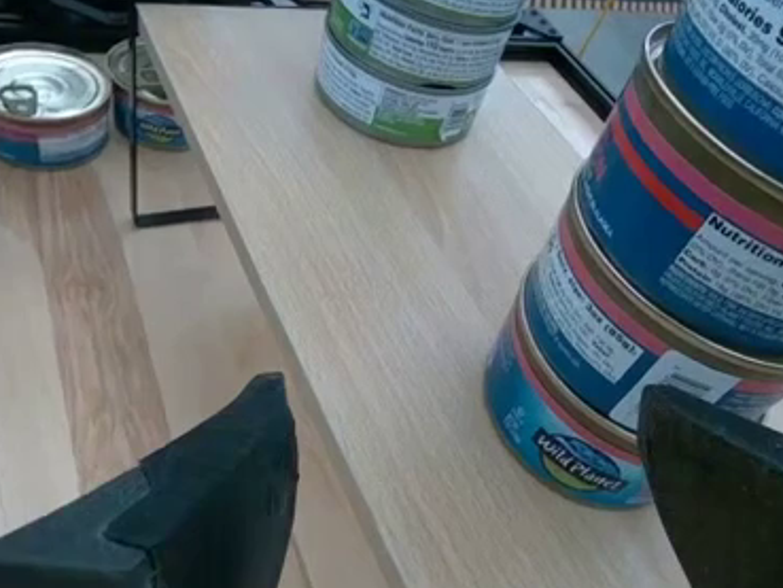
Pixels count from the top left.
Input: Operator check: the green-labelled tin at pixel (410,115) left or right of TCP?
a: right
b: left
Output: b
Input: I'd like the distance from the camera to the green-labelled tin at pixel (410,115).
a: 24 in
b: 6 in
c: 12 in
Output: c
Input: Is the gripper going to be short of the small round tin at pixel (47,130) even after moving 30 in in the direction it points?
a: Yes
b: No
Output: b
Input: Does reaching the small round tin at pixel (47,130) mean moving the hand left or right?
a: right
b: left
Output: b
